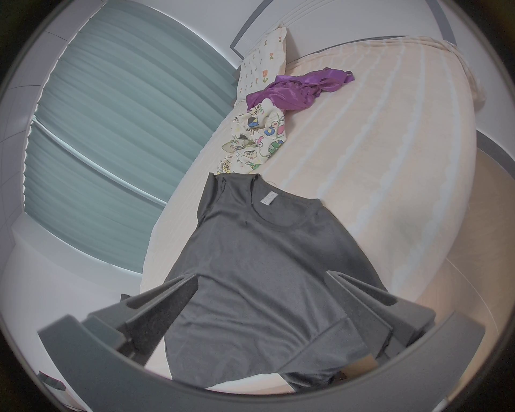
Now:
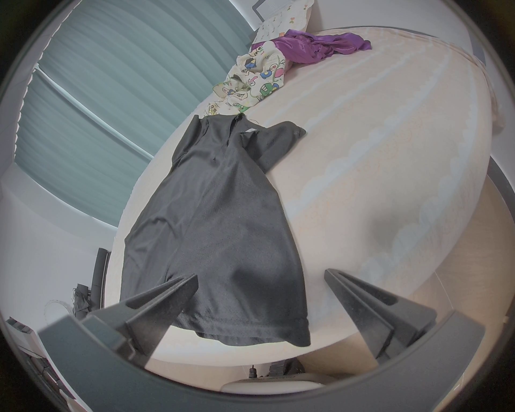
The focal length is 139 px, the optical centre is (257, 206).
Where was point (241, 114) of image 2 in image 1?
[257, 175]
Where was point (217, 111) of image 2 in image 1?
[230, 168]
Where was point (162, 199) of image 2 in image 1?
[196, 254]
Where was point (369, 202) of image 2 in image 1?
[372, 256]
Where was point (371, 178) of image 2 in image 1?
[372, 237]
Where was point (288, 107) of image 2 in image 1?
[298, 168]
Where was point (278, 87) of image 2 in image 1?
[282, 142]
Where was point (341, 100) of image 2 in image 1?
[342, 161]
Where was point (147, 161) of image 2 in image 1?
[160, 207]
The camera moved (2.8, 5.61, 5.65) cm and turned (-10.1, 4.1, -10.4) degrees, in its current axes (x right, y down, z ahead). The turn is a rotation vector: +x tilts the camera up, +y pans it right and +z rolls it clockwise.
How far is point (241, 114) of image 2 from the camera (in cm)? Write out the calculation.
Same point in image 1: (257, 175)
Lens distortion: too large to triangulate
Depth by eye ~ 25.2 cm
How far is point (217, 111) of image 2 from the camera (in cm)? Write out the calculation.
Same point in image 1: (230, 168)
Lens distortion: too large to triangulate
Depth by eye ~ 33.1 cm
